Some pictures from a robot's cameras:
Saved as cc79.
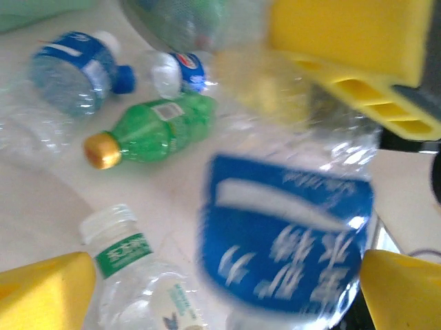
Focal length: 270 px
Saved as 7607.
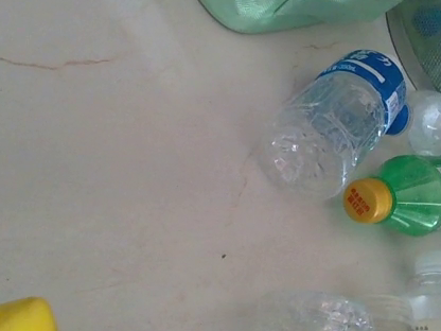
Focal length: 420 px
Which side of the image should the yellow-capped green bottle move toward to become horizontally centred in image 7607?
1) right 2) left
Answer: 2) left
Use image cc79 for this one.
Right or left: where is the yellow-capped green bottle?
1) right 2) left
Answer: 2) left
